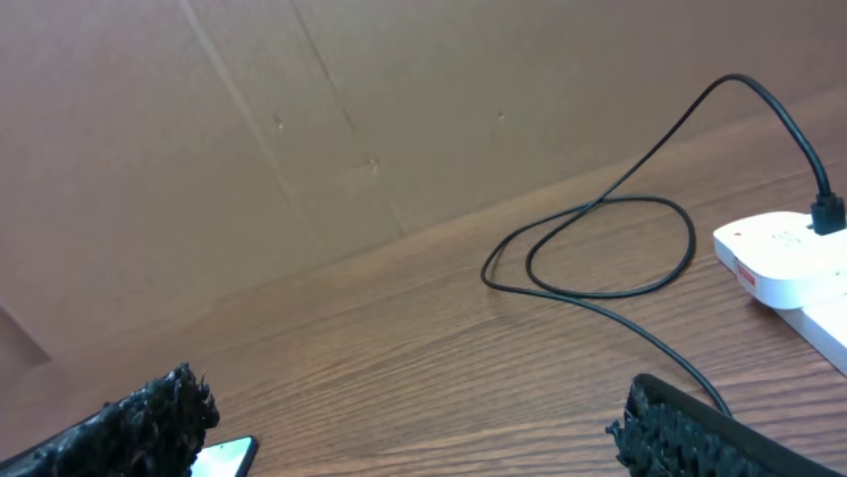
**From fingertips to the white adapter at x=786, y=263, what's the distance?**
266 mm.

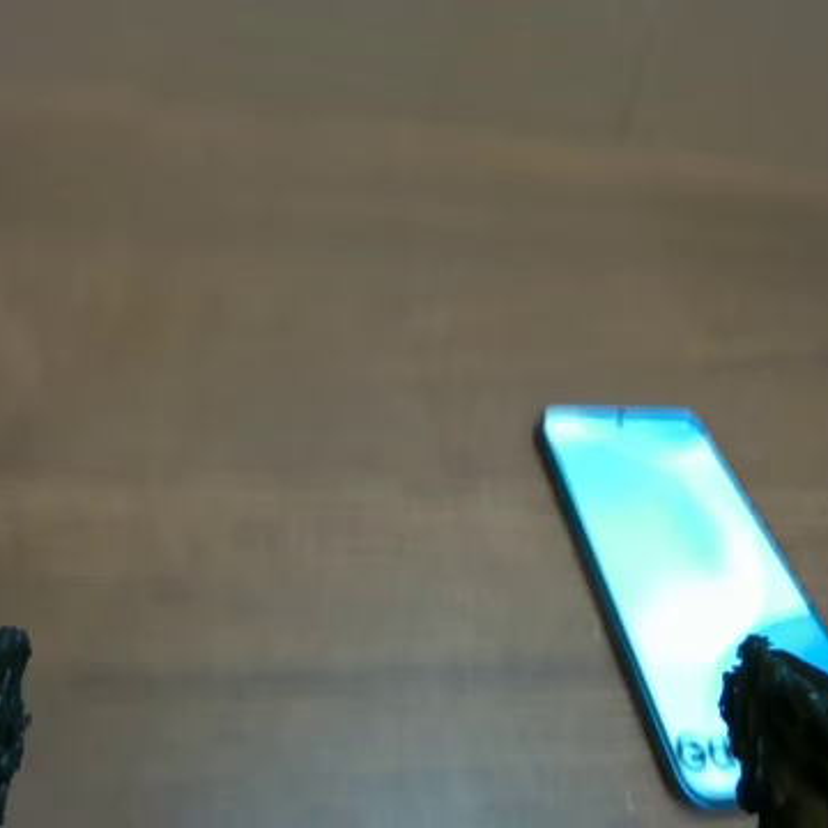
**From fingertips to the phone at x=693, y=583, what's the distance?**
198 mm.

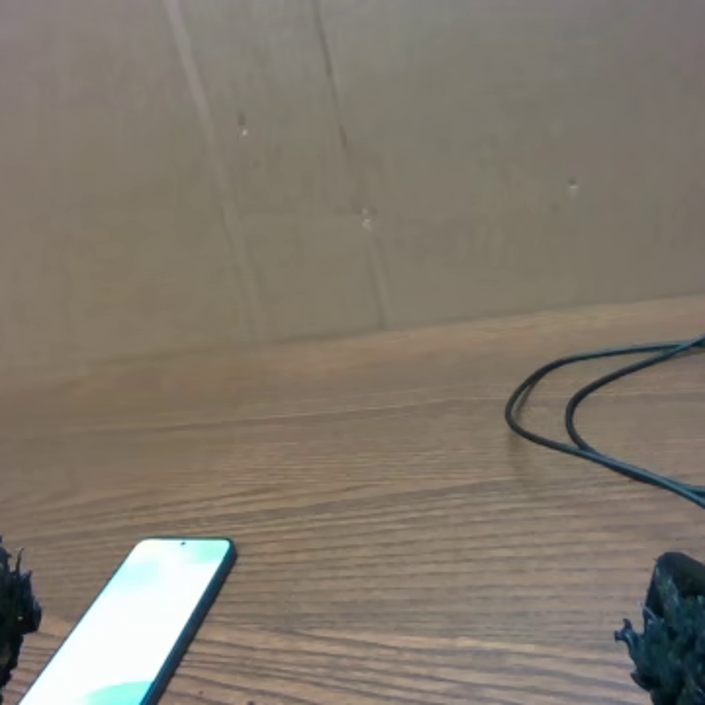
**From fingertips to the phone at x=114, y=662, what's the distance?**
300 mm.

